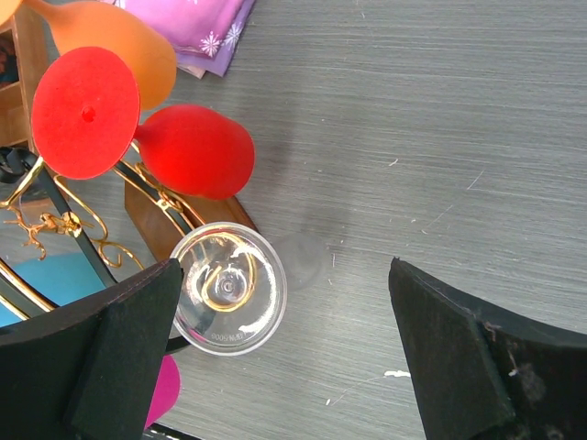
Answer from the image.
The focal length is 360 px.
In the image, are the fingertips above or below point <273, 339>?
above

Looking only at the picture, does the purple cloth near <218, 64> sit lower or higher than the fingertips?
higher

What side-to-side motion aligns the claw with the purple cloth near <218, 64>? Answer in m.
left by 0.09

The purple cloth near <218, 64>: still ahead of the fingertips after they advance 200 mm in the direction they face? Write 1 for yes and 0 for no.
1

